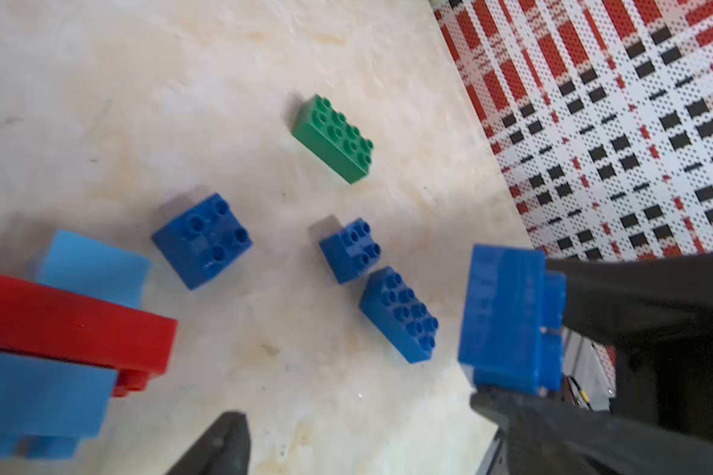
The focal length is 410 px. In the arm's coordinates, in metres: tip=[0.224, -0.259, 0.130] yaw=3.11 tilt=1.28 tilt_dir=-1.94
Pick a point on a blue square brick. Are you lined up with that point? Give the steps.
Blue square brick: at (507, 319)
Where the gripper would land if lowered vertically: (148, 474)
Gap right in the image ≈ 0.017 m
Gap up in the image ≈ 0.023 m
Image right, in the arm's axes = (cos(yaw), sin(yaw)) = (cos(3.11), sin(3.11)) = (-1.000, 0.032)
Image up, in the arm's axes = (-sin(yaw), cos(yaw)) = (-0.032, -1.000)
Move = gap right · image right + gap up · image up = 0.017 · (-1.000, 0.032) + 0.023 · (-0.032, -1.000) = (-0.018, -0.022) m
New position = tip + move = (0.224, -0.259) + (-0.018, -0.022) = (0.206, -0.281) m
Distance to move = √((-0.018)² + (-0.022)²) = 0.028 m
Lined up (within 0.02 m)? 0.028 ≥ 0.02, so no
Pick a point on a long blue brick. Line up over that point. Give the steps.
Long blue brick: at (399, 316)
Where the gripper would land if lowered vertically: (148, 474)
Gap right in the image ≈ 0.131 m
Gap up in the image ≈ 0.095 m
Image right, in the arm's axes = (cos(yaw), sin(yaw)) = (cos(3.11), sin(3.11)) = (-1.000, 0.032)
Image up, in the arm's axes = (-sin(yaw), cos(yaw)) = (-0.032, -1.000)
Move = gap right · image right + gap up · image up = 0.131 · (-1.000, 0.032) + 0.095 · (-0.032, -1.000) = (-0.134, -0.091) m
New position = tip + move = (0.224, -0.259) + (-0.134, -0.091) = (0.090, -0.350) m
Distance to move = √((-0.134)² + (-0.091)²) = 0.162 m
Lined up before the move (within 0.02 m)? 0.162 ≥ 0.02, so no
